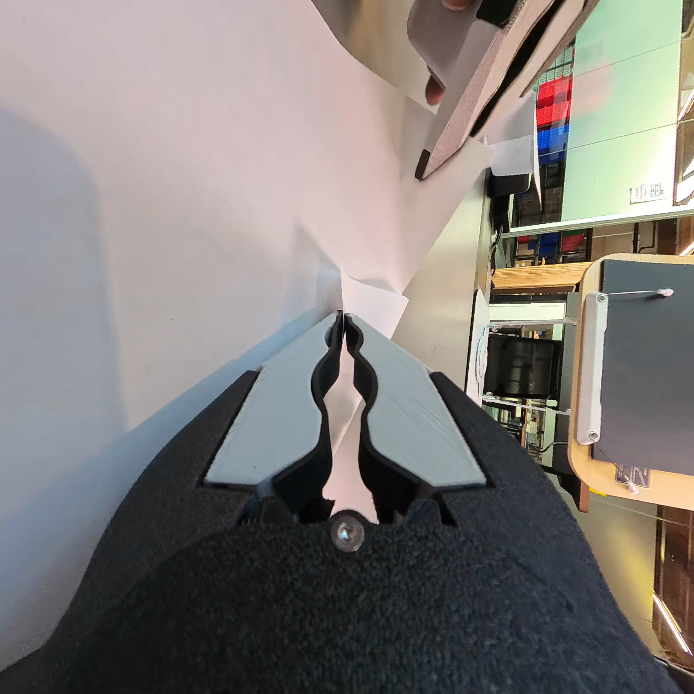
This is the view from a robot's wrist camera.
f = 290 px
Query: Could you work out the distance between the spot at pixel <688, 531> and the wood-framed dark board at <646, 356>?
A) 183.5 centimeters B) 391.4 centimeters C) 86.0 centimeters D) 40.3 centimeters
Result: B
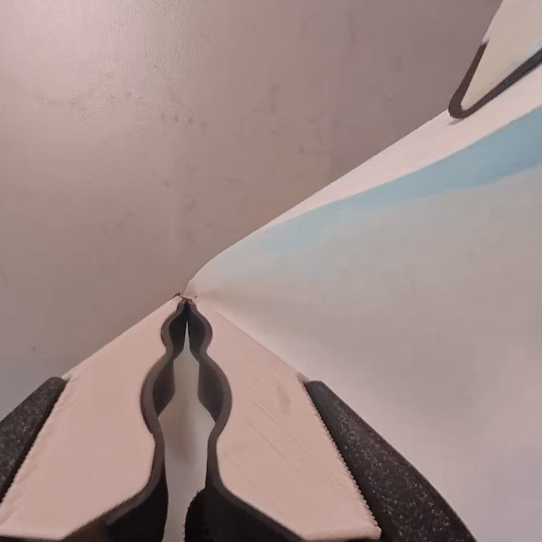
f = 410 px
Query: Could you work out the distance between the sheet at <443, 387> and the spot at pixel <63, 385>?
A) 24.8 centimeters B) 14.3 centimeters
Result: B
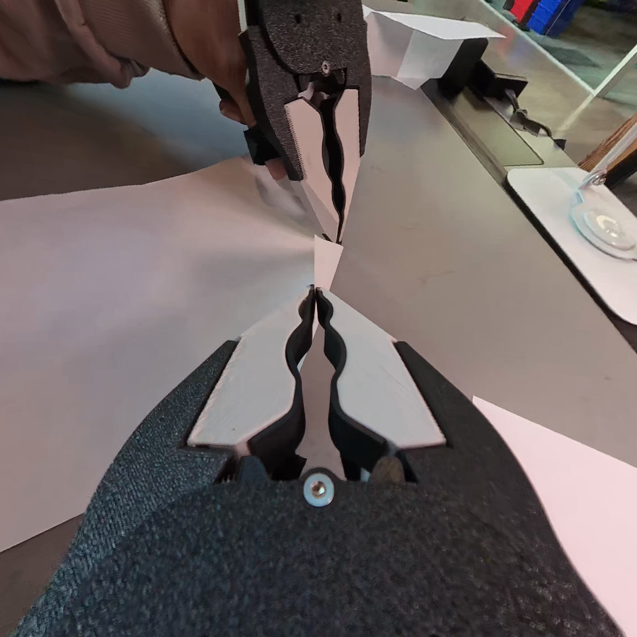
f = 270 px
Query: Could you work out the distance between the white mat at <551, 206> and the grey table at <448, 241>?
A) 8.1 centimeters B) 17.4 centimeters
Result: B
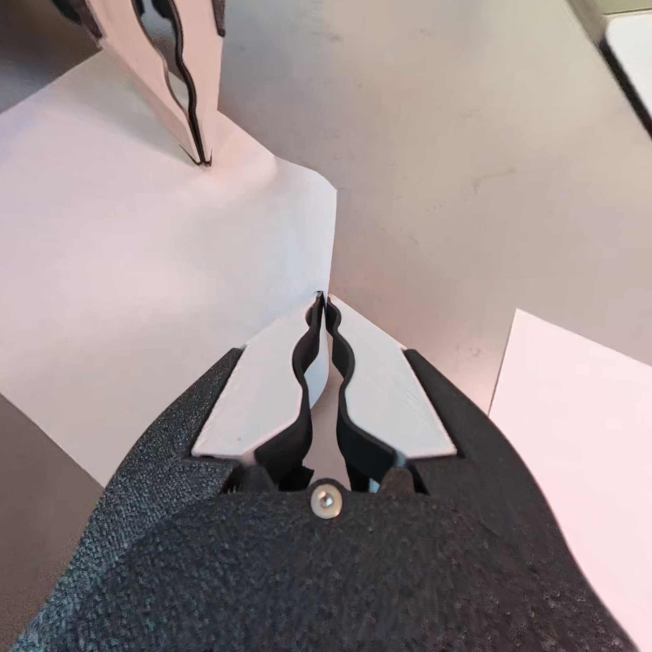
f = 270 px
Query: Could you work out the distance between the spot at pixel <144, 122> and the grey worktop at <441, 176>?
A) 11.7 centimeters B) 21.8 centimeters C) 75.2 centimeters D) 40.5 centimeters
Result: B
